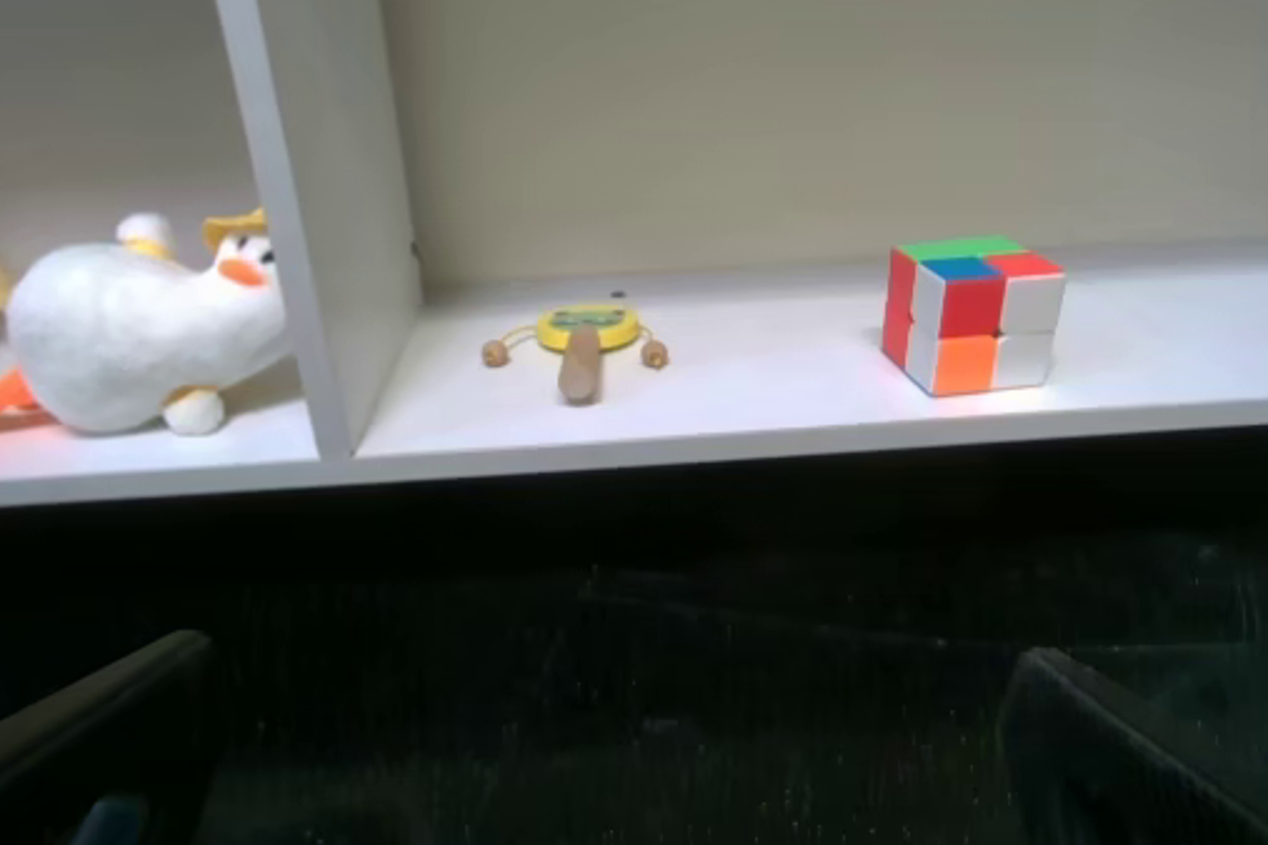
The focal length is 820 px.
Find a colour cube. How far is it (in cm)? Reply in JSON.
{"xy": [976, 291], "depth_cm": 31.4}
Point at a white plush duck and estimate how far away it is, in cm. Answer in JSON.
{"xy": [143, 333], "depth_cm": 30.7}
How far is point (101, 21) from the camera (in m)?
0.378
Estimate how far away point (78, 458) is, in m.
0.317
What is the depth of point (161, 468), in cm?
30.9
